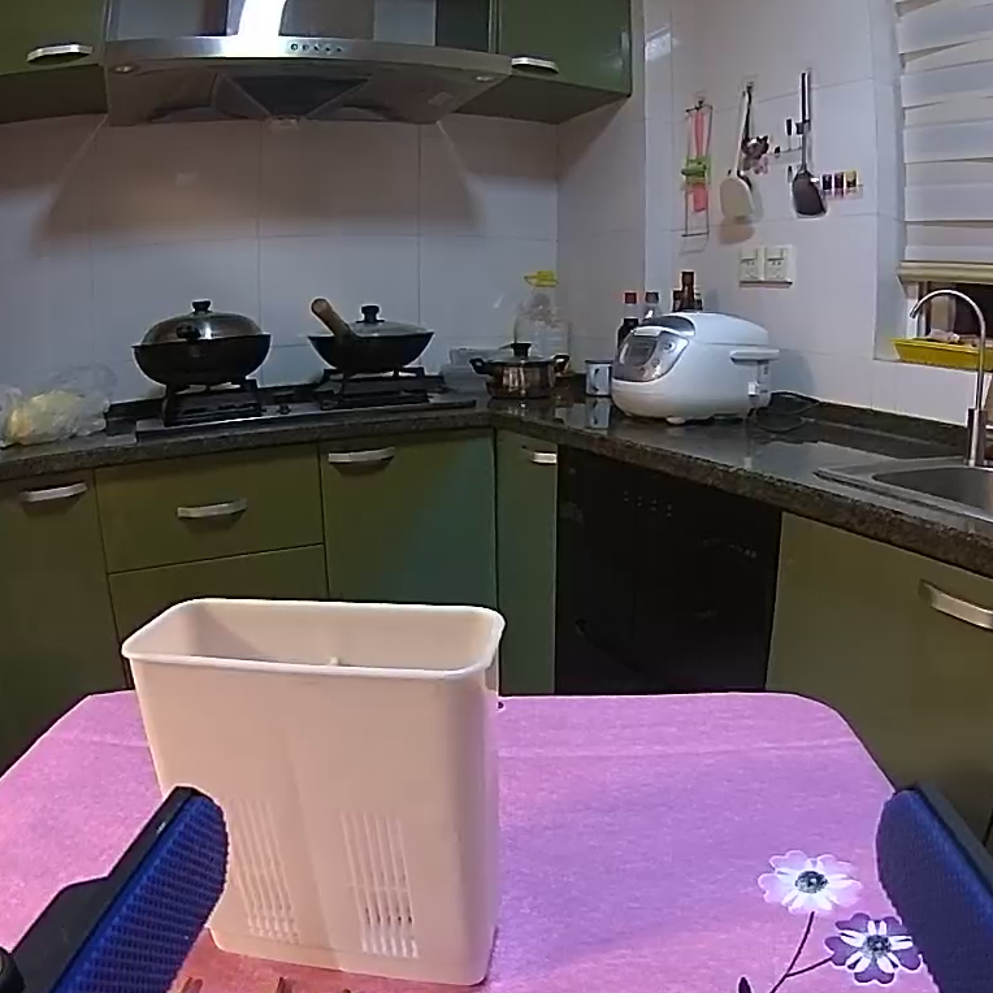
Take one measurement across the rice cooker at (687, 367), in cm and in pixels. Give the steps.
True size ≈ 31.1 cm
Endpoints: (612, 367), (768, 367)
Size in pixels = 768 − 612 = 156 px
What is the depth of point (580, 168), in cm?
215.0
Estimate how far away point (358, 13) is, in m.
1.56
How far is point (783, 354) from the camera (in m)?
1.71
